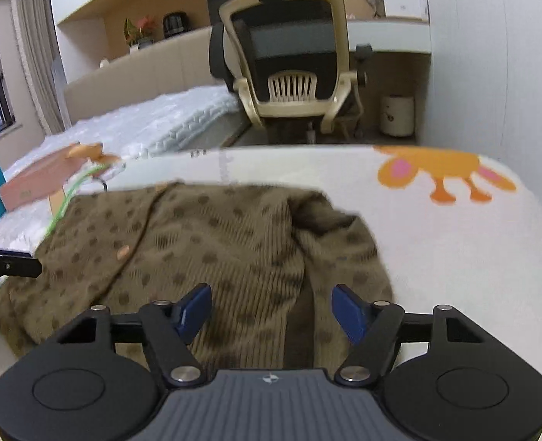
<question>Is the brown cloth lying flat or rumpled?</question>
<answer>The brown cloth is rumpled, with loose folds.</answer>
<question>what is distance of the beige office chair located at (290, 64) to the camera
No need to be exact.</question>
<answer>99 cm</answer>
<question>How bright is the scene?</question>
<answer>Brightly and evenly lit</answer>
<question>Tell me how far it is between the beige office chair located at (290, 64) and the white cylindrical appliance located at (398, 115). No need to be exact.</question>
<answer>95 cm</answer>
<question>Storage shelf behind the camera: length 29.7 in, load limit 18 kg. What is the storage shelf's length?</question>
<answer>29.7 in</answer>
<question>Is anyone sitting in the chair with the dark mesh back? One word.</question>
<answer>No</answer>
